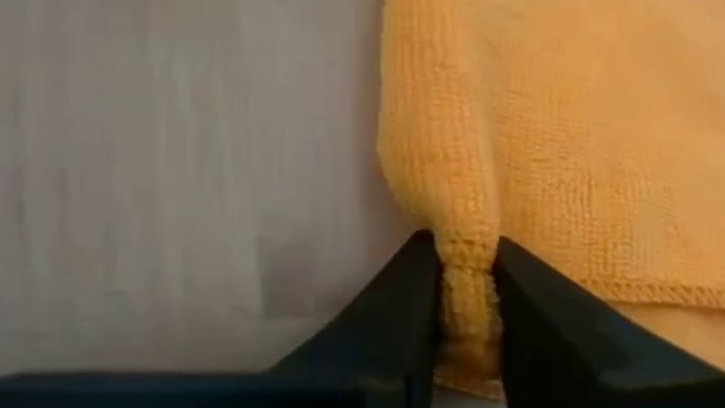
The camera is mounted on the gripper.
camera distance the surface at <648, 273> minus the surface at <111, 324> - 31 mm
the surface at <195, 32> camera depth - 106 mm
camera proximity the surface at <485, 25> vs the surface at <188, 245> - the surface at <188, 245>
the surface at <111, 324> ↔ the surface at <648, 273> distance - 112 mm
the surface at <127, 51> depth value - 101 mm
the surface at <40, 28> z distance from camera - 97 mm
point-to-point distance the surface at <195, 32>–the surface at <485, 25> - 70 mm
